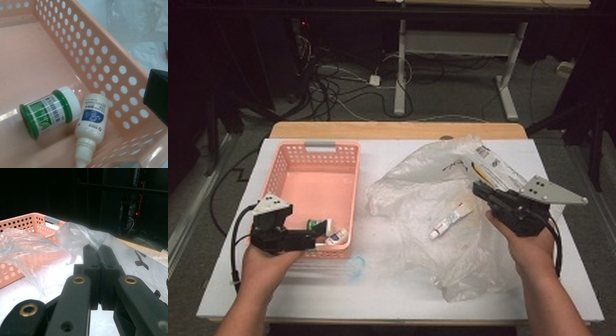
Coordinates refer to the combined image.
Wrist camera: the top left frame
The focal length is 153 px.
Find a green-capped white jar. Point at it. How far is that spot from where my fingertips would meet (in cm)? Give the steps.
Where the fingertips would meet: at (68, 77), depth ≈ 10.8 cm
Green-capped white jar: at (50, 111), depth ≈ 14.7 cm
Ahead = object depth − fingertip depth = 14.7 − 10.8 = 3.9 cm
Right of the fingertips ≈ -1.5 cm
Down from the fingertips ≈ 3.1 cm
Straight-line distance = √(ahead² + right² + down²) = √(3.9² + (-1.5)² + 3.1²) = 5.2 cm
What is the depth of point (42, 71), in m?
0.217
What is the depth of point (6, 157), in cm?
15.1
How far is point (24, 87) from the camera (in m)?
0.198
